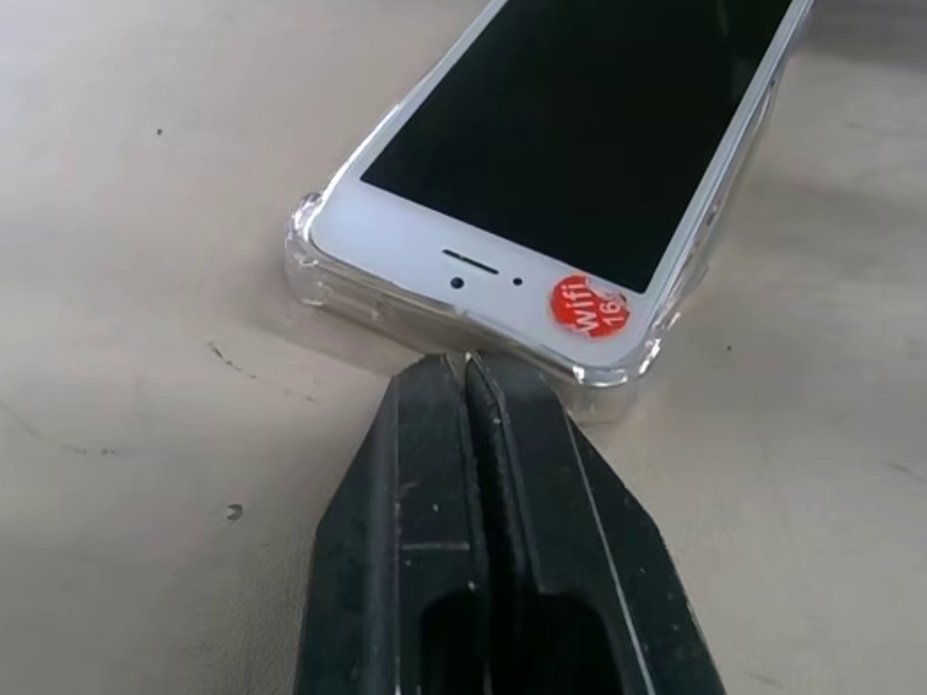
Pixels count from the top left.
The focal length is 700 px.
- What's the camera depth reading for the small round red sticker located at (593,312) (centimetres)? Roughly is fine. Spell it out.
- Ten centimetres.
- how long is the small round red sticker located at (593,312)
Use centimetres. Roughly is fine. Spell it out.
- One centimetre.
